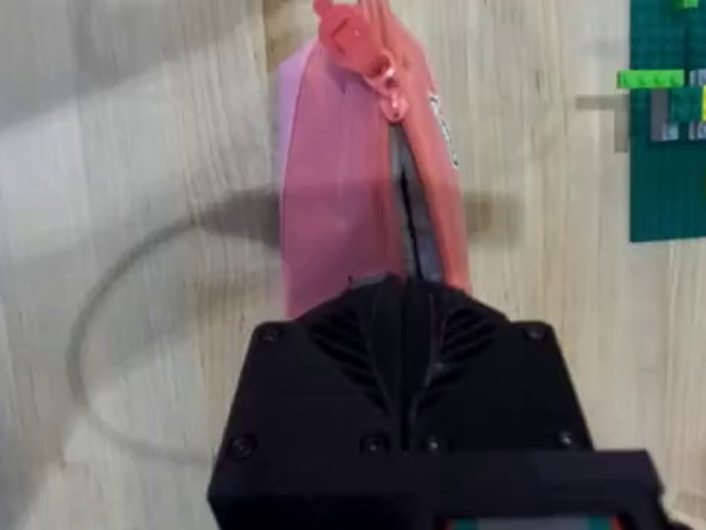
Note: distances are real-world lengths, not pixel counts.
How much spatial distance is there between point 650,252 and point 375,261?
19.5cm

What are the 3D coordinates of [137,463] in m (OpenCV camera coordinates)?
(-0.115, 0.106, 0.301)

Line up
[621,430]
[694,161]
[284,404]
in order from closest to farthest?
[284,404], [694,161], [621,430]

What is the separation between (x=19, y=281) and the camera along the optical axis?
0.28 m

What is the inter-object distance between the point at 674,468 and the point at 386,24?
319mm

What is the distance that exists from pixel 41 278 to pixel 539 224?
0.866 feet

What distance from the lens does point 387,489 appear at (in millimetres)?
95

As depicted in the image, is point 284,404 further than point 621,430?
No

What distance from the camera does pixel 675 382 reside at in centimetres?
32.1

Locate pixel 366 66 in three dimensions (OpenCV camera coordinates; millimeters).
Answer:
(5, -75, 202)

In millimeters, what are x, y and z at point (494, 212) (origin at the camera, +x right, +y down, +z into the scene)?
(80, -30, 297)

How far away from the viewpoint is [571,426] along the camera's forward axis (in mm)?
117

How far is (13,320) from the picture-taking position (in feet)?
0.94

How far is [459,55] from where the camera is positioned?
0.28 metres

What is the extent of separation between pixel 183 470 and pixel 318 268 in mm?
155

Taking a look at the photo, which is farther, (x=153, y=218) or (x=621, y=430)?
(x=621, y=430)

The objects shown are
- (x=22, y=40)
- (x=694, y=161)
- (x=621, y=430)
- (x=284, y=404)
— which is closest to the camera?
(x=284, y=404)

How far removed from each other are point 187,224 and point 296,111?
0.09 meters

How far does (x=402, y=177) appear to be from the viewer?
204 millimetres

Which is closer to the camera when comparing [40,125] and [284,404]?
[284,404]

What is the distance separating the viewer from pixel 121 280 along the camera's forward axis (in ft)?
0.94

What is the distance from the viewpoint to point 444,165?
21.0 cm

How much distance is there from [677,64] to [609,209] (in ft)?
0.29
